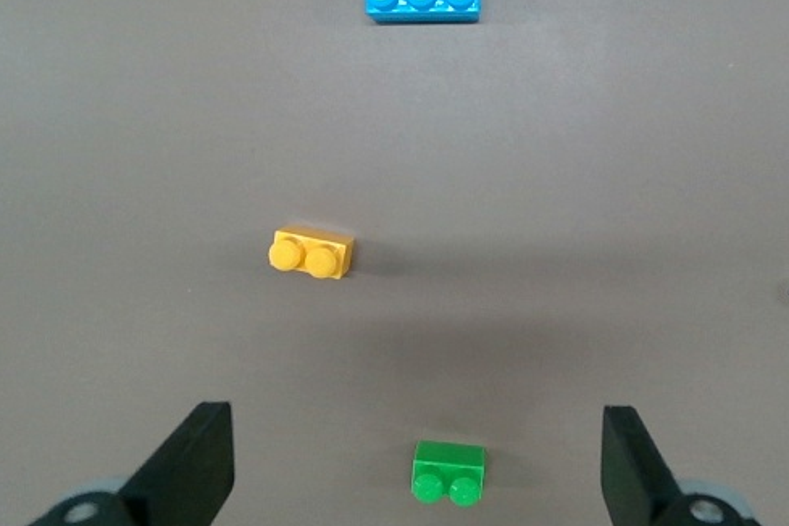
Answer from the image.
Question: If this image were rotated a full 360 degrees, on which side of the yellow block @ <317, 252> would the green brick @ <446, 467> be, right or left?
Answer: right

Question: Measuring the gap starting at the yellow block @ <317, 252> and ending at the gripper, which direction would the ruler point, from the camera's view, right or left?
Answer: right

